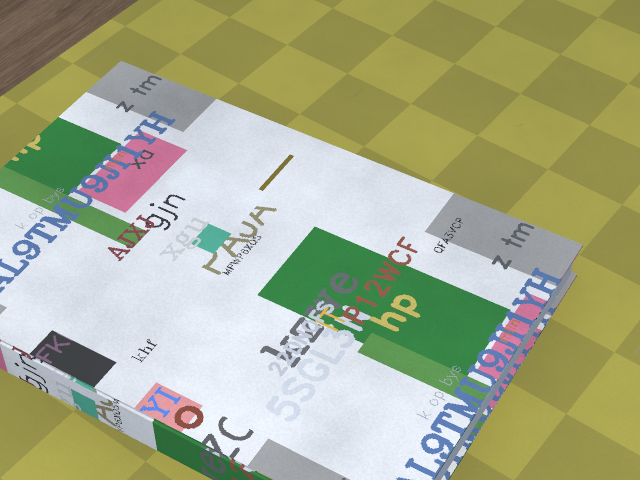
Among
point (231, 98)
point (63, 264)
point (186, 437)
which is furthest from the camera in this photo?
point (231, 98)

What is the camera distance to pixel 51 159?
1.663 ft

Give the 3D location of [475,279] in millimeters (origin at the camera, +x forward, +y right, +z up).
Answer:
(462, 55, -14)

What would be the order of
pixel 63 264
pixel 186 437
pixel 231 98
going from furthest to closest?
pixel 231 98, pixel 63 264, pixel 186 437

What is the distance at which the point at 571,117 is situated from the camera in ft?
1.794

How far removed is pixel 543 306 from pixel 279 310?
0.091m

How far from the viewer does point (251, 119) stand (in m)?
0.522

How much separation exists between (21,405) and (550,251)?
0.192 m

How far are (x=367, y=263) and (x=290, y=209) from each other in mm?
39

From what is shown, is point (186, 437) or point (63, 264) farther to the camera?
point (63, 264)

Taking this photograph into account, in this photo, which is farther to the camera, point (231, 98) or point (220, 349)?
point (231, 98)

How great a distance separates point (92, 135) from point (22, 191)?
39 millimetres

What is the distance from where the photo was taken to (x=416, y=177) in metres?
0.523

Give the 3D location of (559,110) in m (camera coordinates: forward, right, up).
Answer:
(0.550, 0.100, 0.054)

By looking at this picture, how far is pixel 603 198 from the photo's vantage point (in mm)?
514

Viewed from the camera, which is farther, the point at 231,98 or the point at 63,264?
the point at 231,98

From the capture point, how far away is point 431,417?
42.2 cm

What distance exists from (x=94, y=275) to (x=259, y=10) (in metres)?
0.185

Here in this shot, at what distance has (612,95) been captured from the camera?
1.825 feet

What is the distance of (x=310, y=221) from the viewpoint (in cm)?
48.3

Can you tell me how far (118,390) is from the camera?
430 millimetres

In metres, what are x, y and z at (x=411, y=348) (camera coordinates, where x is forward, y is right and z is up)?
(0.441, 0.031, -0.036)

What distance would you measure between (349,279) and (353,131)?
0.323ft
